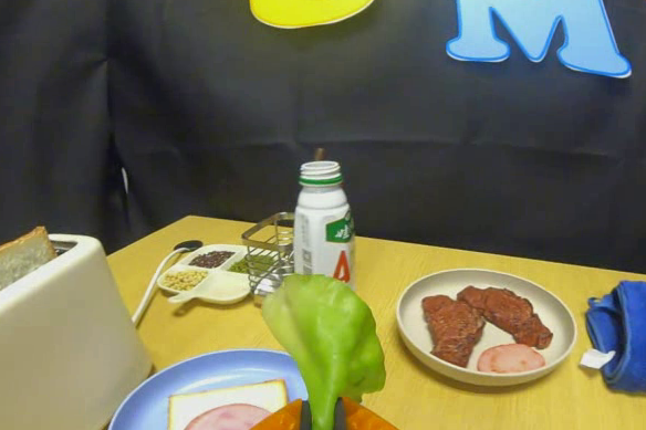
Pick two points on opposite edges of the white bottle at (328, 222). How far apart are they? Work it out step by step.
Actual span ≈ 5.5 cm
Edge pixels: (293, 221), (353, 224)
Span in the image = √((353 - 293)² + (224 - 221)²) = 60 px
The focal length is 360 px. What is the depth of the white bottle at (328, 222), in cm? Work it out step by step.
Depth = focal length · actual span / span in the image = 360 · 5.5 / 60 = 33.0 cm
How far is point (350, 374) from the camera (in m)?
0.15
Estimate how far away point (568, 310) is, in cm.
33.2
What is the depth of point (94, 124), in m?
0.76
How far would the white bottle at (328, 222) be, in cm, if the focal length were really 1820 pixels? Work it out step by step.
Depth = focal length · actual span / span in the image = 1820 · 5.5 / 60 = 166.8 cm
